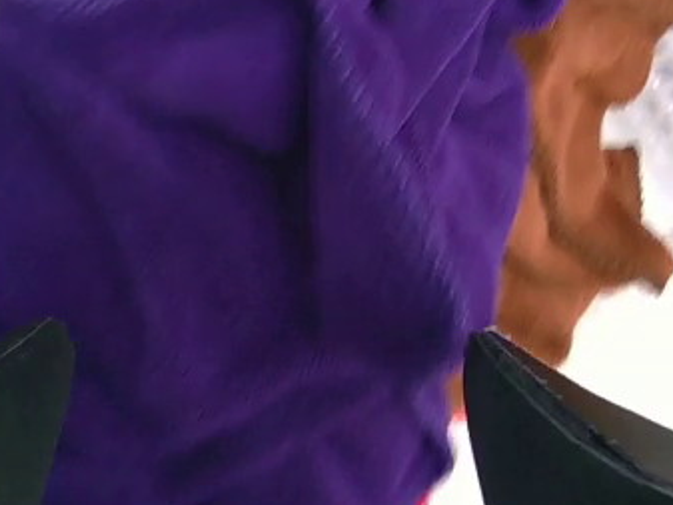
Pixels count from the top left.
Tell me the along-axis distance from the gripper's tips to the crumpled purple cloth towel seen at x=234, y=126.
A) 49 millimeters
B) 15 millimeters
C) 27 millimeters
A
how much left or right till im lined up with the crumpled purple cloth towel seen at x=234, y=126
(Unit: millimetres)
8 millimeters left
